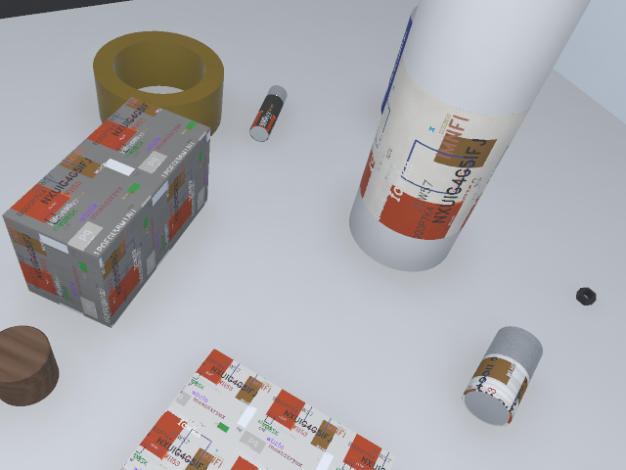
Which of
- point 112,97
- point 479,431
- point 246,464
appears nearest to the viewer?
point 246,464

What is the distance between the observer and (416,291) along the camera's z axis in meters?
0.442

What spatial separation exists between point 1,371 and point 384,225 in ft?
0.861

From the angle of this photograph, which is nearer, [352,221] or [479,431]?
[479,431]

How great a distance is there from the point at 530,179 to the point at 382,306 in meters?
0.228

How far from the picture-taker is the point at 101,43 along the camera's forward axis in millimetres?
576

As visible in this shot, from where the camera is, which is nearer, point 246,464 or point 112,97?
point 246,464

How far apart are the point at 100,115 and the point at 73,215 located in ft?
0.636

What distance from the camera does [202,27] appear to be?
625mm

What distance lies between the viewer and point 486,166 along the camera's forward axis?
0.376 m

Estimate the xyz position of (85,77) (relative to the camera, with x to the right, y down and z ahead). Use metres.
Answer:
(-0.213, -0.147, 0.538)

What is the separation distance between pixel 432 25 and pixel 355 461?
252mm

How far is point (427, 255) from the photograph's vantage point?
43.9 centimetres

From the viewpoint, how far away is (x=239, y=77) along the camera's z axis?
57.8cm

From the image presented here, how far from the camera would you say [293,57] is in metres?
0.618

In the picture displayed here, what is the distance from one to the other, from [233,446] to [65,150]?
287 mm

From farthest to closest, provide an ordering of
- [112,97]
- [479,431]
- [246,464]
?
[112,97]
[479,431]
[246,464]

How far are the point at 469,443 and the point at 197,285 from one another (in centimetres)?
21.2

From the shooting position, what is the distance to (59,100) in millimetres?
512

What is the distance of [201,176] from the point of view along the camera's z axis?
42.9 centimetres

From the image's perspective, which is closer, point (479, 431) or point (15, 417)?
point (15, 417)

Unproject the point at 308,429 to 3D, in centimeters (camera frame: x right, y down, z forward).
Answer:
(-0.3, 11.6, 34.2)

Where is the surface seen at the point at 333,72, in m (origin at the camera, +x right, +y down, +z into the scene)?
(0.021, -0.172, 0.612)
